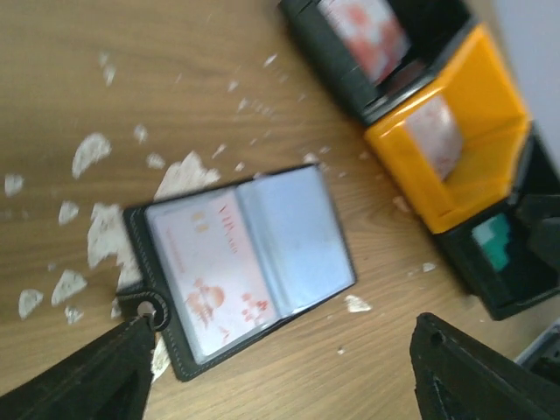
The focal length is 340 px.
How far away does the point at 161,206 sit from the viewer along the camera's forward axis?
20.1 cm

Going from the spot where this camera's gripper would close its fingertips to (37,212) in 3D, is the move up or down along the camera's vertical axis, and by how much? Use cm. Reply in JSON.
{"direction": "up", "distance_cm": 3.5}

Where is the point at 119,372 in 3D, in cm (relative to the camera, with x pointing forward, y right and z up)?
(8.1, -3.8, -3.8)

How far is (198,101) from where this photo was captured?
23.6 cm

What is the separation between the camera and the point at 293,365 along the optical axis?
238 millimetres

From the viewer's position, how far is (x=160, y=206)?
201 millimetres

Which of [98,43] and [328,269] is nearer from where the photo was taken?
[98,43]

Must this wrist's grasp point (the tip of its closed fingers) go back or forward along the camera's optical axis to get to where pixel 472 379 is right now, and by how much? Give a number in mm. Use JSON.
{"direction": "back", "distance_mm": 26}

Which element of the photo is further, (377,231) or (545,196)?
(377,231)

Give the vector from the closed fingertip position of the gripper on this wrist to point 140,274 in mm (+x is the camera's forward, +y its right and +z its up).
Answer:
(98, -79, 0)

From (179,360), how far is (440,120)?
0.36 metres

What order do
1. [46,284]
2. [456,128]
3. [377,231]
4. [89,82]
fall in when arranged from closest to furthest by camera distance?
[46,284] → [89,82] → [377,231] → [456,128]

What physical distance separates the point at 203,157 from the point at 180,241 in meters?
0.06

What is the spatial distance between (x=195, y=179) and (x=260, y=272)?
0.07m

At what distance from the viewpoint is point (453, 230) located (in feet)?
1.03

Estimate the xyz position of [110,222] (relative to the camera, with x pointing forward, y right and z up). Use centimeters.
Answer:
(19.1, -9.4, -0.5)

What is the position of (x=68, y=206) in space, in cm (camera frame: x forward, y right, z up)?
(18.1, -11.2, 0.4)

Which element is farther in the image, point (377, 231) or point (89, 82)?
point (377, 231)

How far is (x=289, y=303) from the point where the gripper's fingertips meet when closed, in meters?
0.14

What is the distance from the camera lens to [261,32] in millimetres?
281

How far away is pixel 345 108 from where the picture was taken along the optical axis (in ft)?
1.02

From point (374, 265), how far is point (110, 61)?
0.820ft

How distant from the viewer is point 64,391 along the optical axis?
0.204ft

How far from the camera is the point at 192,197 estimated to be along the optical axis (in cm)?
21.4

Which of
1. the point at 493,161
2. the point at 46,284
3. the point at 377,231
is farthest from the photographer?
the point at 493,161

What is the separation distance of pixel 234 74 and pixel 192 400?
0.22 metres

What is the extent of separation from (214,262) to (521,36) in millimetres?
725
